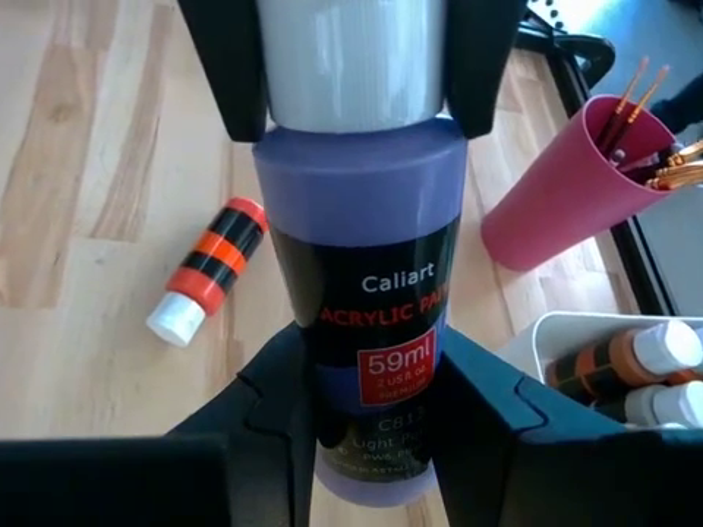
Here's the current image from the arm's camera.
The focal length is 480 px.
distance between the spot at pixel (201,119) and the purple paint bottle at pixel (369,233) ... 0.342 m
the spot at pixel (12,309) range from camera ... 0.264 m
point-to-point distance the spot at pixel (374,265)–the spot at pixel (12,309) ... 0.281 m
